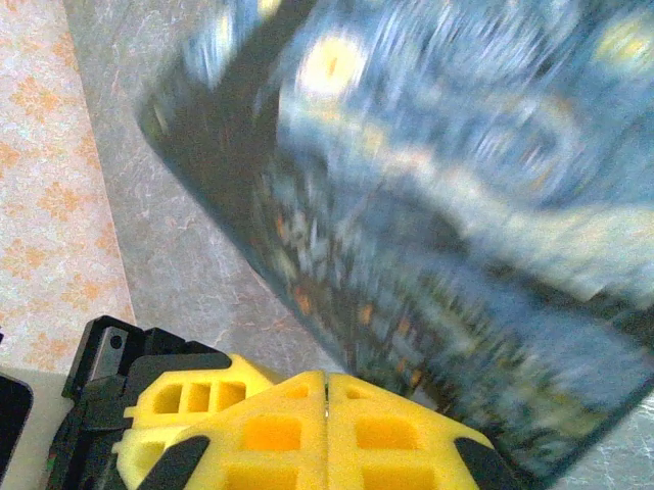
Q1. Could you check if the point at x=16, y=58 is closer to the camera than 42 centimetres? (Y/N)
A1. N

Q2. For this image, determine the depth of the point at x=52, y=147. Answer in a sentence.
A2. That's 56.8 centimetres.

Q3. Let me know the depth of the point at x=360, y=385. Tell me briefly.
A3. Somewhere near 8.3 centimetres.

Q4. Which of the two, the point at x=219, y=341 or the point at x=214, y=362, is further from the camera? Answer in a sentence.
A4. I think the point at x=219, y=341.

Q5. What is the distance between the camera and the point at x=253, y=305? Tell me briefly.
A5. About 35.9 centimetres from the camera.

Q6. From this vantage point, how far off is the point at x=59, y=203? Tell me briefly.
A6. 57.9 centimetres or so.

